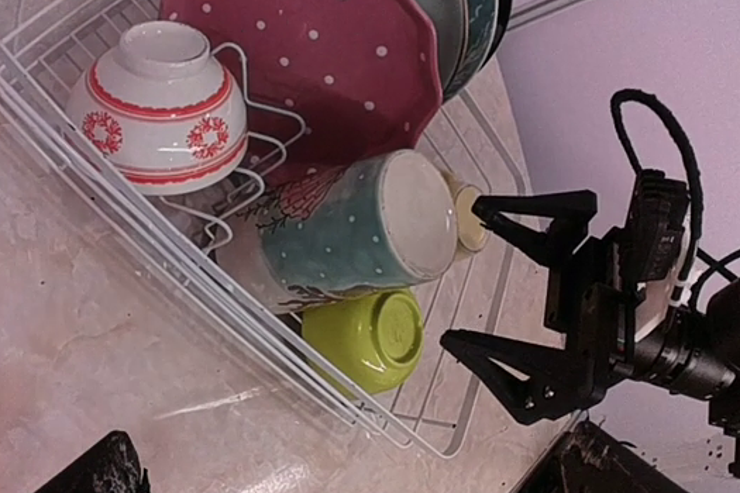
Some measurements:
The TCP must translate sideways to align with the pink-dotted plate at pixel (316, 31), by 0.7 inches left.
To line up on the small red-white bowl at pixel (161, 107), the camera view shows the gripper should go up.
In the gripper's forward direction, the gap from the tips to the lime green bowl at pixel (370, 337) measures 8.5 inches.
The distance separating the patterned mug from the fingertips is 6.7 inches.
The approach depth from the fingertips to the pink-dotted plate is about 10.0 inches.
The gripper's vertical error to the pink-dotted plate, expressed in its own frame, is 2.3 inches up.
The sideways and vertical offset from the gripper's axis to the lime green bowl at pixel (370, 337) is 0.8 inches right and 5.9 inches down.
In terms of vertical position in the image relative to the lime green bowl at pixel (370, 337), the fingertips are further down.
